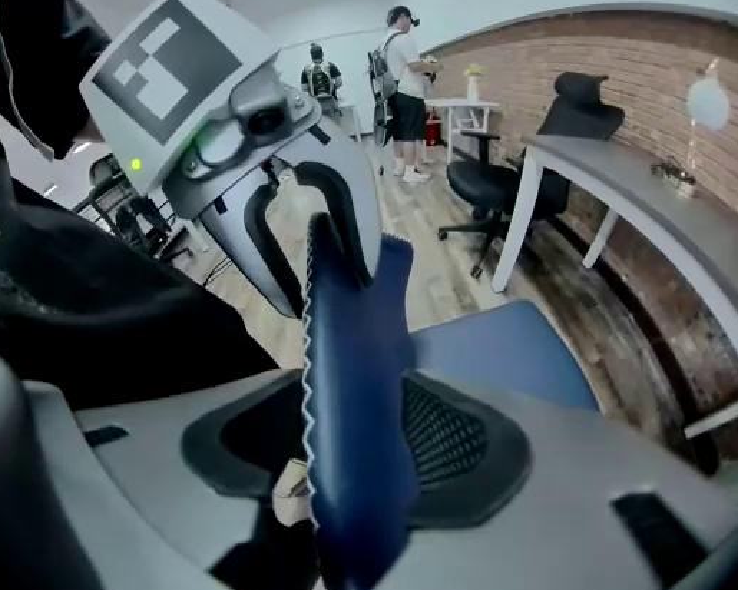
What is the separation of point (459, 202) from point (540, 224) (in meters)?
0.658

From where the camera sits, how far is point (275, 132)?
8.6 centimetres

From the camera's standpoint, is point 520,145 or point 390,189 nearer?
point 520,145

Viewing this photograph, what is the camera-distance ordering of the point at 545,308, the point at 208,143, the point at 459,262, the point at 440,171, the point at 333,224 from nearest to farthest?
the point at 208,143, the point at 333,224, the point at 545,308, the point at 459,262, the point at 440,171

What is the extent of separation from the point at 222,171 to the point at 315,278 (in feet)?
0.266

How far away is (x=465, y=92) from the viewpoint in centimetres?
166.3

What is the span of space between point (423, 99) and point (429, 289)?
67.14 inches

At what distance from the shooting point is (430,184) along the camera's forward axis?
1896 millimetres

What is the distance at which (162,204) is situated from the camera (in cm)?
174.7

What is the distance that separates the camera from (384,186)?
197.0 cm

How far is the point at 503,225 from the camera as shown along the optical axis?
1121 mm

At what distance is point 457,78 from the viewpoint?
165.6 centimetres

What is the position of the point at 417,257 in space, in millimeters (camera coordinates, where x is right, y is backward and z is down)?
(297, -1276, -226)

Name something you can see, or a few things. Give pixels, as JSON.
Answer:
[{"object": "backrest", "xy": [354, 345]}]

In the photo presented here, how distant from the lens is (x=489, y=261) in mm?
1166

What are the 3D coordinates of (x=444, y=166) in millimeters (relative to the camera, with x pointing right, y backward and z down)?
(896, -2138, -1441)

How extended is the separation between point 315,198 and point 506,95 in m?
2.046

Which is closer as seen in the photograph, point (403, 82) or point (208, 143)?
point (208, 143)
